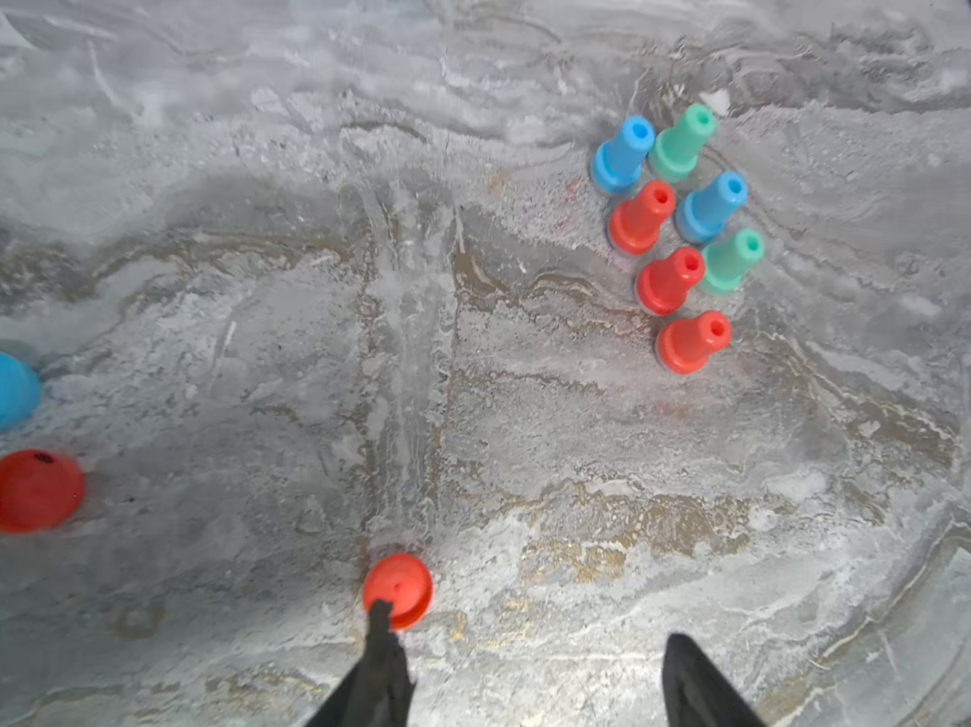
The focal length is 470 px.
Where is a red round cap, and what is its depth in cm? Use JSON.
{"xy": [29, 492], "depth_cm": 16.0}
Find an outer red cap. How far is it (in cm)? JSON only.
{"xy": [693, 340], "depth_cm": 21.6}
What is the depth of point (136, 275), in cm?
18.5
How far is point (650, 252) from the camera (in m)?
0.250
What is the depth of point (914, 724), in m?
0.240
